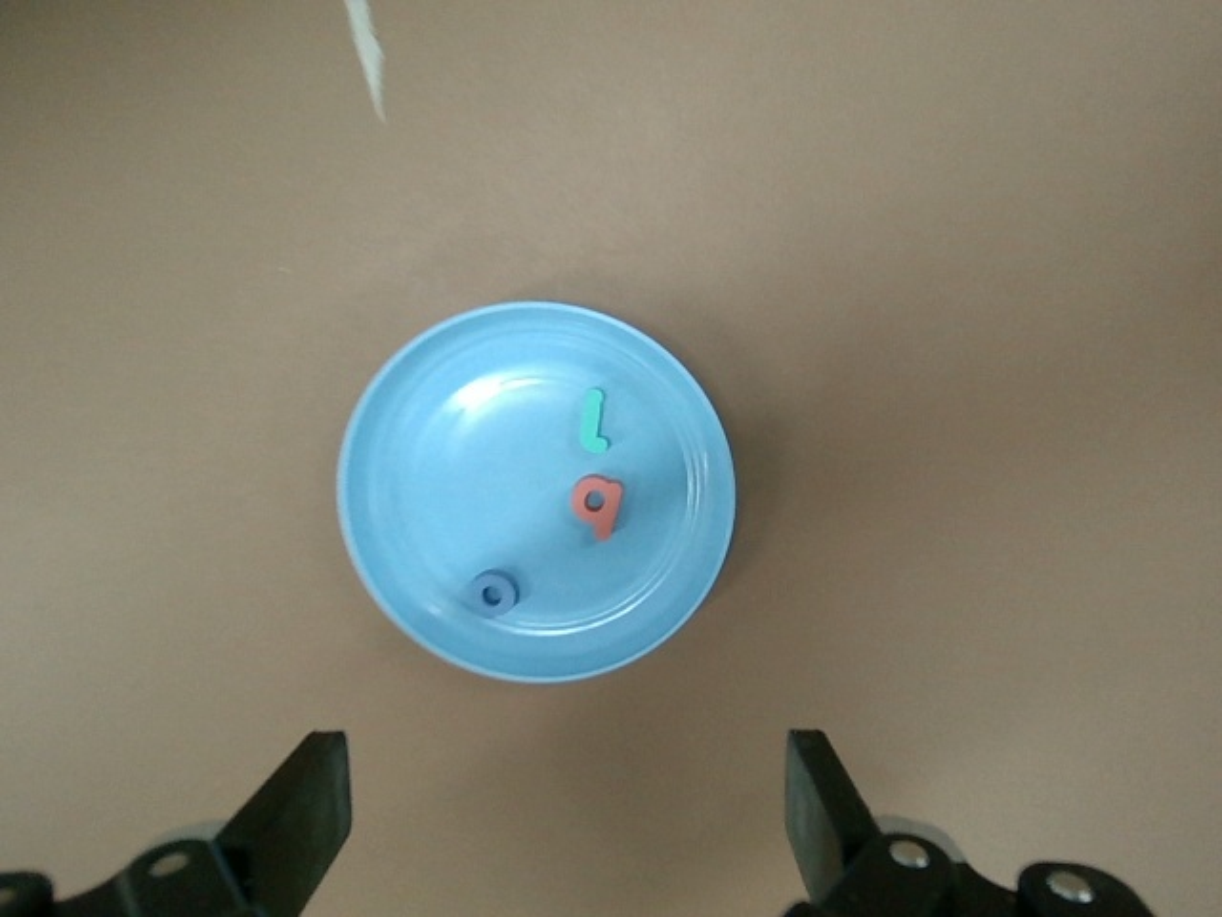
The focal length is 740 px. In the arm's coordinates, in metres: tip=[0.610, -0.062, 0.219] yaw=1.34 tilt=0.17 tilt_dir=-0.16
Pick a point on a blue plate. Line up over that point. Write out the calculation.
Blue plate: at (537, 469)
Where the gripper would land: (590, 477)
Gap right in the picture ≈ -0.027 m
Gap up in the picture ≈ 0.004 m
Picture right, in the arm's axes = (cos(yaw), sin(yaw)) = (cos(1.34), sin(1.34)) = (0.229, 0.973)
Picture up, in the arm's axes = (-sin(yaw), cos(yaw)) = (-0.973, 0.229)
Move = gap right × picture right + gap up × picture up = -0.027 × (0.229, 0.973) + 0.004 × (-0.973, 0.229) = (-0.010, -0.025) m
Goal = tip + move = (0.610, -0.062) + (-0.010, -0.025) = (0.600, -0.087) m
Length of the move = √((-0.010)² + (-0.025)²) = 0.027 m
Already lined up (within 0.02 m)? 0.027 ≥ 0.02, so no
